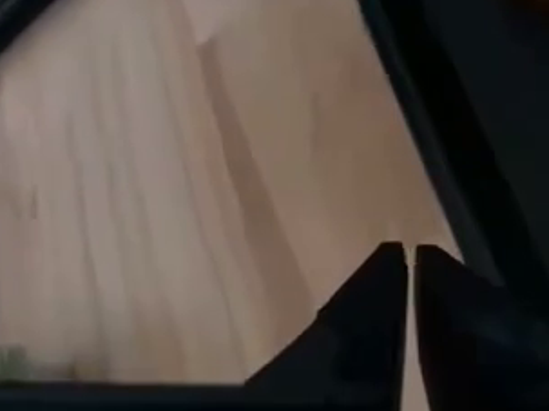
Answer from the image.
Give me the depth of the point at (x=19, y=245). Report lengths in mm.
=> 397 mm.
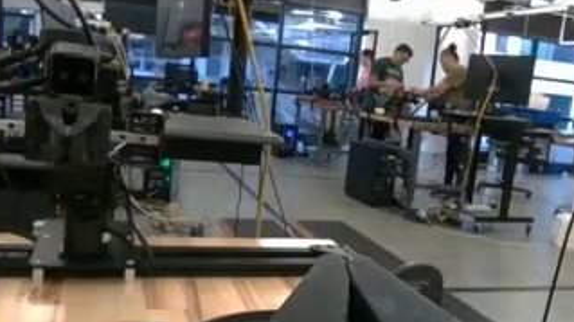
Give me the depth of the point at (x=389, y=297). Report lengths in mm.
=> 85 mm.
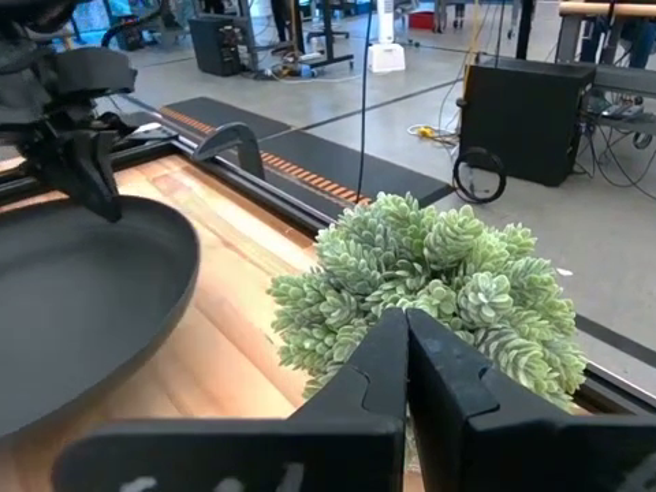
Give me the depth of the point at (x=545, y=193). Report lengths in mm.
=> 2248 mm.
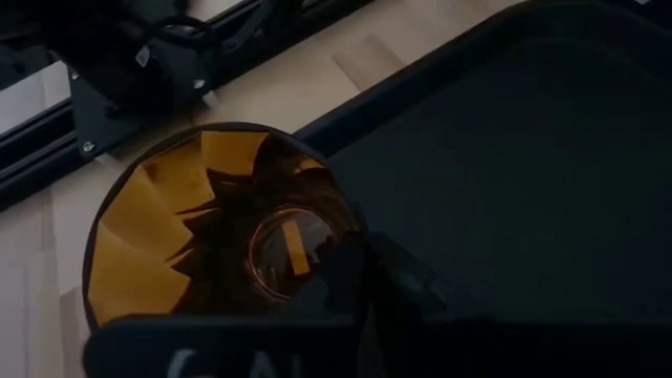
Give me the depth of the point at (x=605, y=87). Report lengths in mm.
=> 222 mm.
